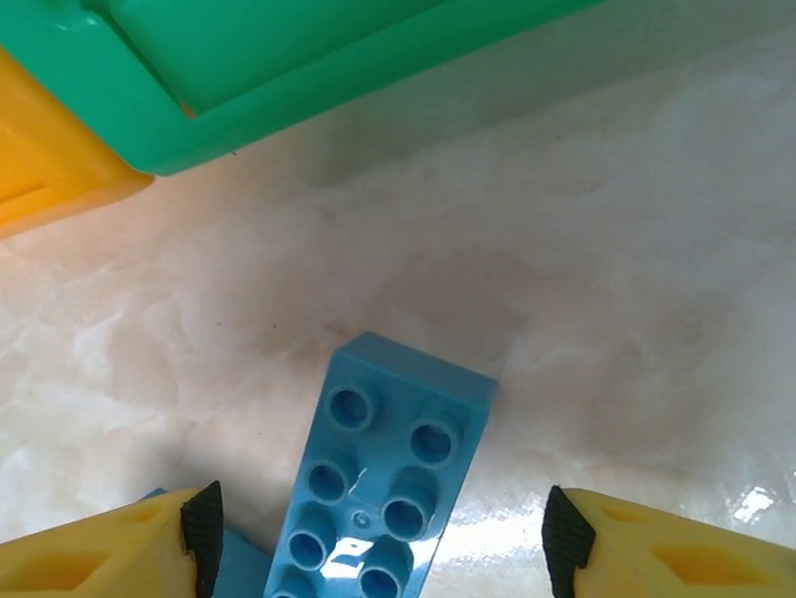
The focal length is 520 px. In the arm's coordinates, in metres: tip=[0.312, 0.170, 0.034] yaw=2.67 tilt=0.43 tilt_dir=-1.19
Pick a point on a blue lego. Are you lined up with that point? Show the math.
Blue lego: at (391, 484)
Where the gripper would land: (389, 500)
Error right in the image ≈ 0.000 m
Error up in the image ≈ 0.002 m
Image right, in the arm's axes = (cos(yaw), sin(yaw)) = (cos(2.67), sin(2.67)) = (-0.891, 0.454)
Image up, in the arm's axes = (-sin(yaw), cos(yaw)) = (-0.454, -0.891)
Move = error right · image right + error up · image up = 0.000 · (-0.891, 0.454) + 0.002 · (-0.454, -0.891) = (-0.001, -0.002) m
Goal = tip + move = (0.312, 0.170) + (-0.001, -0.002) = (0.311, 0.168) m
Distance to move = √((-0.001)² + (-0.002)²) = 0.002 m
Lined up (within 0.02 m)? 0.002 < 0.02, so yes
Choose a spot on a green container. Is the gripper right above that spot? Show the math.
Green container: at (286, 79)
Where the gripper would land: (389, 500)
Error right in the image ≈ -0.011 m
Error up in the image ≈ 0.073 m
Image right, in the arm's axes = (cos(yaw), sin(yaw)) = (cos(2.67), sin(2.67)) = (-0.891, 0.454)
Image up, in the arm's axes = (-sin(yaw), cos(yaw)) = (-0.454, -0.891)
Move = error right · image right + error up · image up = -0.011 · (-0.891, 0.454) + 0.073 · (-0.454, -0.891) = (-0.023, -0.070) m
Goal = tip + move = (0.312, 0.170) + (-0.023, -0.070) = (0.289, 0.100) m
Distance to move = √((-0.023)² + (-0.070)²) = 0.074 m
Lined up (within 0.02 m)? 0.074 ≥ 0.02, so no
